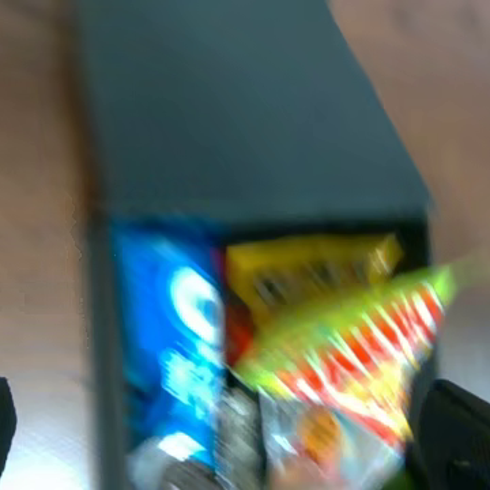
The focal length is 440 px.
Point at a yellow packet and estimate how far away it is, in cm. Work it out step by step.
Position in the image: (293, 270)
Endpoints: (233, 291), (383, 235)
Apparent size = sqrt((383 - 233)**2 + (291 - 235)**2) = 160 px
Physical size ~ 10.4 cm
Distance = focal length * physical size / apparent size = 440 * 10.4 / 160 = 28.6 cm
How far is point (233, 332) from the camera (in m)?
0.256
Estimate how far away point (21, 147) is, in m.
0.250
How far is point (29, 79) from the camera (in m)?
0.253
